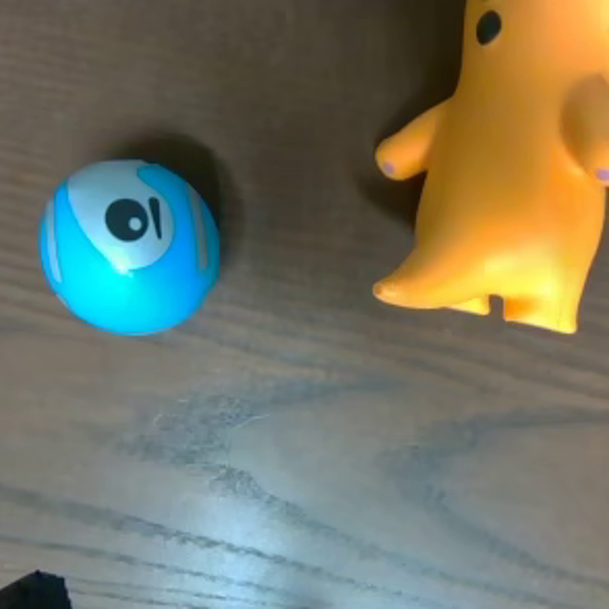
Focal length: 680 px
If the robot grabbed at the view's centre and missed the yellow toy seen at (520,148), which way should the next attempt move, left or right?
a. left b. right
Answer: b.
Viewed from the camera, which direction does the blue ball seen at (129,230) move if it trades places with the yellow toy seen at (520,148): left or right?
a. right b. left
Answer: a.
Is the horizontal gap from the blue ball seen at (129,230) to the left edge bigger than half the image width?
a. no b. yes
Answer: a.
